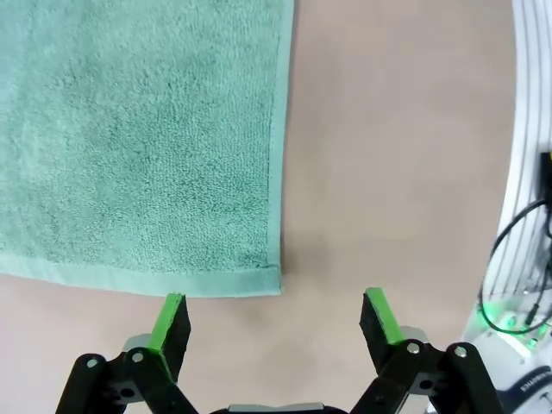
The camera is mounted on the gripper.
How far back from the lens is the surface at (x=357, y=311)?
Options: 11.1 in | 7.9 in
7.9 in
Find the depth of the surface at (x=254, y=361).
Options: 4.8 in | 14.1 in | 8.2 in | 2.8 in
8.2 in
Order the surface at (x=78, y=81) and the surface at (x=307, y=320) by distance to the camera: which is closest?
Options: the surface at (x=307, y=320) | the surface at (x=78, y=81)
the surface at (x=78, y=81)
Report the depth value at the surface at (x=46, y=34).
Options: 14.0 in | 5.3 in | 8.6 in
5.3 in
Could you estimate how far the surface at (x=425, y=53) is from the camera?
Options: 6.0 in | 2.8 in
6.0 in
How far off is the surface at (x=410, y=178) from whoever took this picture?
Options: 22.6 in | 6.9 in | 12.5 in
6.9 in
